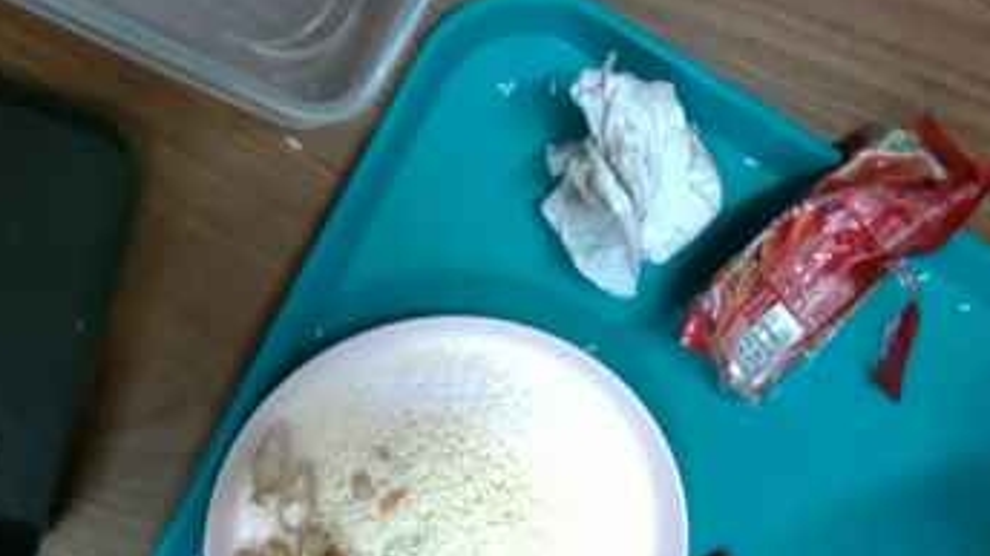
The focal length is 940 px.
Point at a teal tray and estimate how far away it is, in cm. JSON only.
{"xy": [884, 508], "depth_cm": 40.1}
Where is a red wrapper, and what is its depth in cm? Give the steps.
Position in the image: (893, 203)
Endpoints: (767, 393), (942, 135)
Size in the image = sqrt((942 - 767)^2 + (393 - 135)^2) = 312 px
Actual size ≈ 11.5 cm
Depth = focal length * actual size / size in the image = 940 * 11.5 / 312 = 34.6 cm
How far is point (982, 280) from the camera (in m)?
0.38
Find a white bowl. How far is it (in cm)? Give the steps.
Position in the image: (611, 439)
Endpoints: (205, 545), (686, 545)
Size in the image = 686 - 205 = 481 px
Actual size ≈ 18.6 cm
Depth = focal length * actual size / size in the image = 940 * 18.6 / 481 = 36.3 cm
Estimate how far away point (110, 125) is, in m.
0.34
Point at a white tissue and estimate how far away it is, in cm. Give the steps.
Position in the image: (637, 200)
Endpoints: (556, 231), (683, 114)
Size in the image = sqrt((683 - 556)^2 + (231 - 114)^2) = 173 px
Actual size ≈ 6.1 cm
Depth = focal length * actual size / size in the image = 940 * 6.1 / 173 = 33.1 cm
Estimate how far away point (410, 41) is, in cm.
34.4
